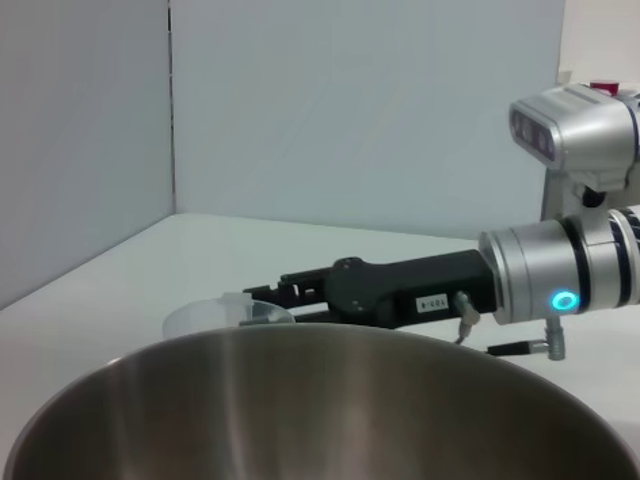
the point at (x=595, y=242) z-depth: 45.8 cm.
measured depth of the point at (x=205, y=220): 90.3 cm.
the point at (x=86, y=242) depth estimate: 75.0 cm.
the point at (x=114, y=99) observed depth: 76.6 cm.
Distance (the point at (x=102, y=263), the point at (x=205, y=220)): 17.2 cm.
the point at (x=520, y=64) distance from viewpoint: 78.9 cm.
